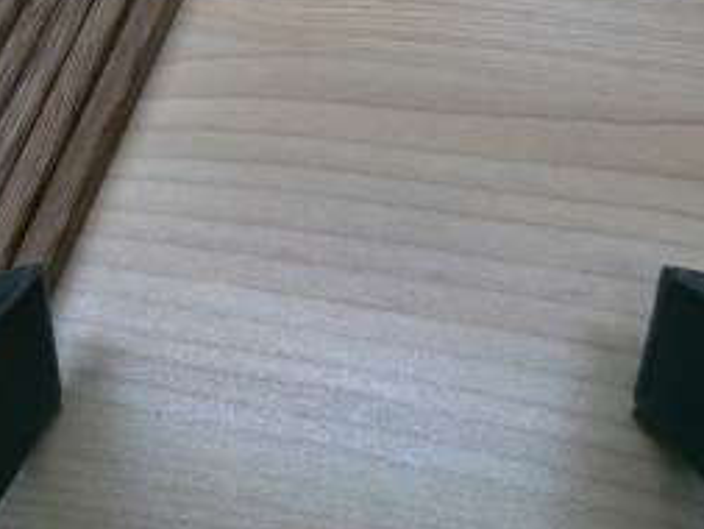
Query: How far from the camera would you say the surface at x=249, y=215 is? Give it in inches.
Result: about 4.4 inches
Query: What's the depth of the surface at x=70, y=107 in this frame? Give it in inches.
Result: about 4.4 inches
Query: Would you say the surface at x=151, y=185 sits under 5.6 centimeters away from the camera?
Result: no
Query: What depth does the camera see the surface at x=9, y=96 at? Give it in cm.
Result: about 11.2 centimeters
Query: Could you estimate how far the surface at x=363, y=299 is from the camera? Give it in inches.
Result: about 4.2 inches
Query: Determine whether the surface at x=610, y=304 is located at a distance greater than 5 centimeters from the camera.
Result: yes
